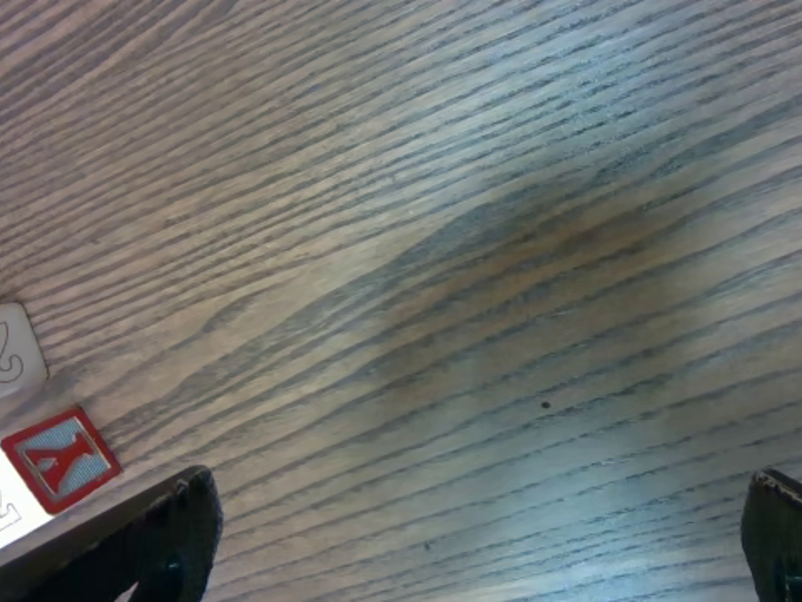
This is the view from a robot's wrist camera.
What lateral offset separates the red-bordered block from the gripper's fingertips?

0.141 metres left

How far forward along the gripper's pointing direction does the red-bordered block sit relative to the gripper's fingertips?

approx. 0.070 metres

